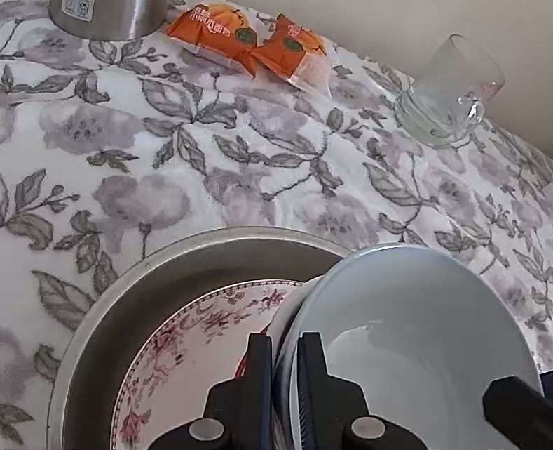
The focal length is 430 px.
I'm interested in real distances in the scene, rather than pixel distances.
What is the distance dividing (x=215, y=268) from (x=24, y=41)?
0.295m

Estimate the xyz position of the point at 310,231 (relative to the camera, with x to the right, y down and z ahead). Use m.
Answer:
(0.026, 0.005, 0.333)

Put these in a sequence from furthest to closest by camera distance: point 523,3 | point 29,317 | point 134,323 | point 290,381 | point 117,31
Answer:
point 523,3 > point 117,31 > point 29,317 > point 134,323 > point 290,381

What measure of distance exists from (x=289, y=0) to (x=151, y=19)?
20.9 centimetres

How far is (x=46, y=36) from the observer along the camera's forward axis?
337 mm

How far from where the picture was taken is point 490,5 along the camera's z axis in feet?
1.571

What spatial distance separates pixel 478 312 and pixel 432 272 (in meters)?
0.028

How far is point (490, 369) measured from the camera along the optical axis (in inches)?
5.94

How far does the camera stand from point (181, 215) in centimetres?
29.6

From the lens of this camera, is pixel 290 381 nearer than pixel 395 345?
Yes

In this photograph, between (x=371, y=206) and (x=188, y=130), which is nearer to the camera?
(x=188, y=130)

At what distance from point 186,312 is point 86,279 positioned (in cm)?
8.6

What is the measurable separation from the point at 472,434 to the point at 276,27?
1.322 feet

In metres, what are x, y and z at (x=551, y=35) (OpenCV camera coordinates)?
(0.404, -0.282, 0.495)

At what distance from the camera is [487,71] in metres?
0.407

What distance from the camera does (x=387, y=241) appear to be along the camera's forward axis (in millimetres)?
362

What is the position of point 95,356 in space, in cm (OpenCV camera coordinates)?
(-8.0, 5.8, 17.2)

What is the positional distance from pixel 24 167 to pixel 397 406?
0.897 feet

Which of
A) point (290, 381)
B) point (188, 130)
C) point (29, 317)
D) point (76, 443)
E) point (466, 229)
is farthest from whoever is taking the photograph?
point (466, 229)

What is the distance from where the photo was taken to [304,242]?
249mm

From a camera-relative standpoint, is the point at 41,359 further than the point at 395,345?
Yes

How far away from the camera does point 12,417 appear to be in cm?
18.5

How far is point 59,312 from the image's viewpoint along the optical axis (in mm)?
228
